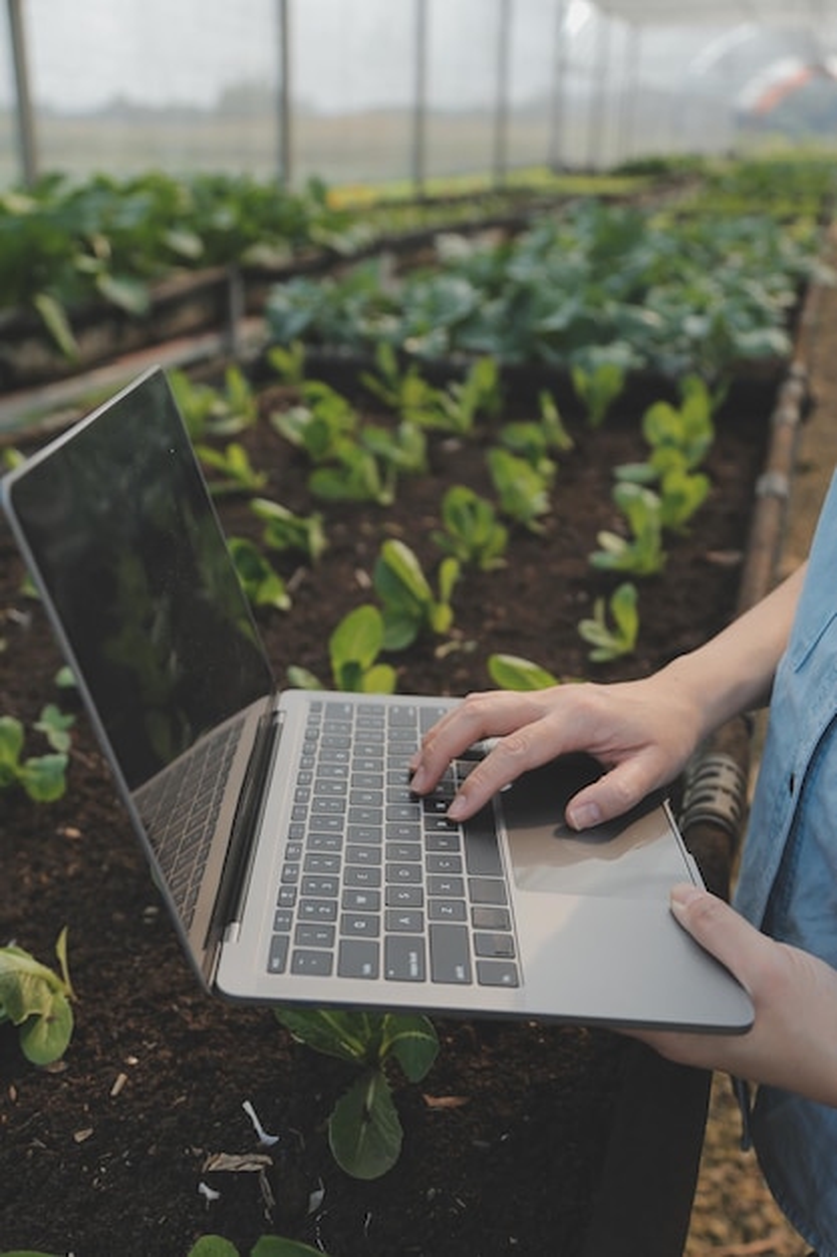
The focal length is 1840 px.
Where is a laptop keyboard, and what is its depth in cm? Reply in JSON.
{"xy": [386, 862], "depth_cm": 80.4}
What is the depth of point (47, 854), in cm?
101.2
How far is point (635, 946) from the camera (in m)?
0.752
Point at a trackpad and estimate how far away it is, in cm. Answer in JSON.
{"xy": [587, 852], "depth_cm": 81.6}
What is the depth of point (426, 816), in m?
0.841
